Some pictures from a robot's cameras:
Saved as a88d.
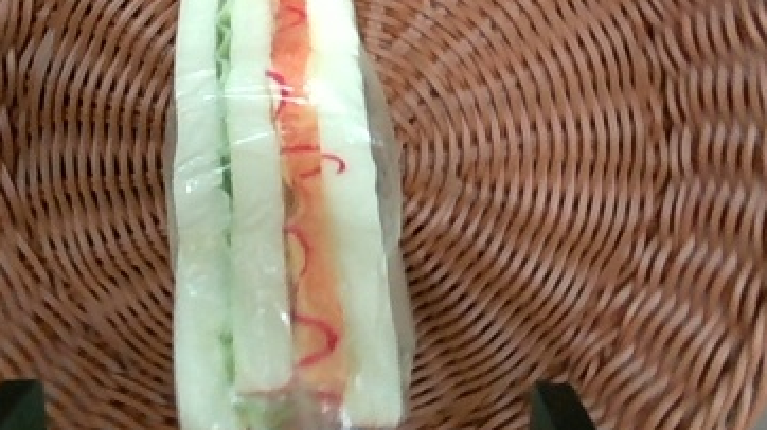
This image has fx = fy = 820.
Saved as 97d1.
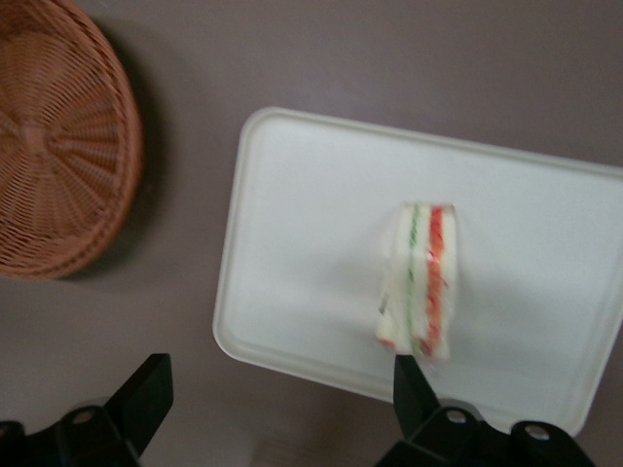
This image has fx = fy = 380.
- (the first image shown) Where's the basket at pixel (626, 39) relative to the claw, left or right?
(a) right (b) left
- (a)
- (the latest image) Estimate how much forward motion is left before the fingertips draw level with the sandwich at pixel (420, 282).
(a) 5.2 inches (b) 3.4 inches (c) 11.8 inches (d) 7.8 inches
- (d)
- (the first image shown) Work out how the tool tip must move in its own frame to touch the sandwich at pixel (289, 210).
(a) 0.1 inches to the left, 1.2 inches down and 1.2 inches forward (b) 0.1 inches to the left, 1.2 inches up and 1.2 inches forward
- (b)
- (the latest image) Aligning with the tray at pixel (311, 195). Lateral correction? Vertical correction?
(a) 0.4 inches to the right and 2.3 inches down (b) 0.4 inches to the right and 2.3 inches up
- (b)
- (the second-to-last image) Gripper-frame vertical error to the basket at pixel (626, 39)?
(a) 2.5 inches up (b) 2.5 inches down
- (a)
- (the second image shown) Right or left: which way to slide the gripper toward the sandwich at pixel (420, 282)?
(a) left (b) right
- (b)
